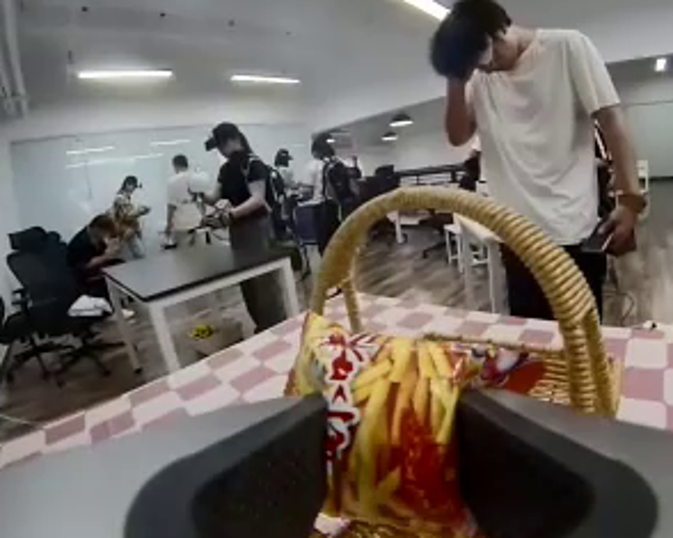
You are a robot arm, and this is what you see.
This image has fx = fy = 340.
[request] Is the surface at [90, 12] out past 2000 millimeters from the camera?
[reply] yes
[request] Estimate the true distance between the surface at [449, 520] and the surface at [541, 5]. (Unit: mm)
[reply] 5197 millimeters
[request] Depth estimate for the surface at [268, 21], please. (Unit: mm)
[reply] 4362 millimeters
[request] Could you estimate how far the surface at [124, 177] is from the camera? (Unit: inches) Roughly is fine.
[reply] 181 inches
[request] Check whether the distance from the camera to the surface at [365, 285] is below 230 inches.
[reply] yes
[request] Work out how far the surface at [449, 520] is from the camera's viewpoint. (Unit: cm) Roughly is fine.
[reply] 9 centimeters
